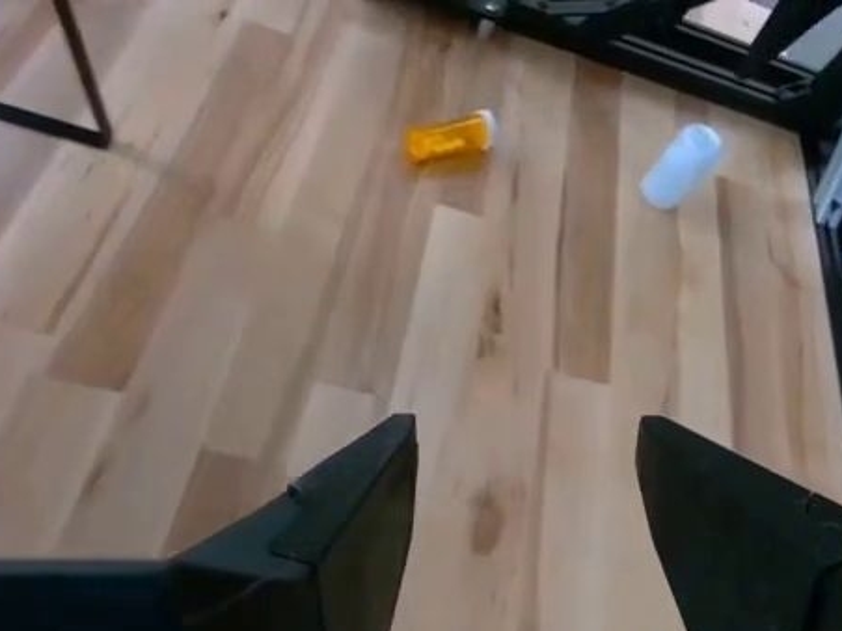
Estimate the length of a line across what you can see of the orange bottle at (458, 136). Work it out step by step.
Actual span ≈ 6.6 cm
Opposite edges: (403, 149), (494, 128)
Span in the image = √((494 − 403)² + (149 − 128)²) = 93 px
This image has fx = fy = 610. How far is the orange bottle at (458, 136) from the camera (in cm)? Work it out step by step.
Depth = focal length × actual span ÷ span in the image = 610 × 6.6 ÷ 93 = 43.3 cm
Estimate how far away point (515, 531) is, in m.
0.330
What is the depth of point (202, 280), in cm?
34.3
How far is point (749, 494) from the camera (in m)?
0.074
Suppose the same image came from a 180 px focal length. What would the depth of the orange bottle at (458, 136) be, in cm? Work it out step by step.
Depth = focal length × actual span ÷ span in the image = 180 × 6.6 ÷ 93 = 12.8 cm
